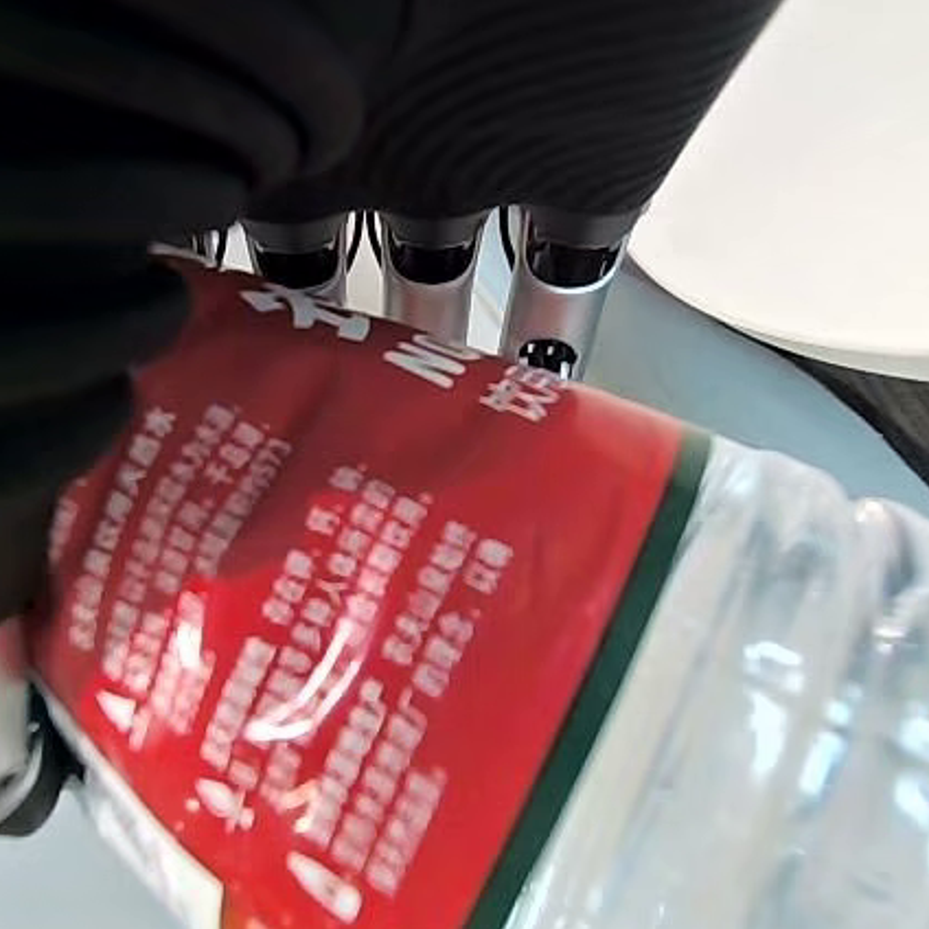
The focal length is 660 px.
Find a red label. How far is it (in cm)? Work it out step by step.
Position in the image: (345, 557)
Edge pixels: (208, 870), (428, 338)
Apparent size = √((428 - 208)² + (870 - 338)²) = 576 px
True size ≈ 6.8 cm
Depth = focal length × true size / apparent size = 660 × 6.8 / 576 = 7.8 cm
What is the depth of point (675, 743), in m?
0.067
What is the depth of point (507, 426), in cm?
8.2
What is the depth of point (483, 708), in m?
0.069
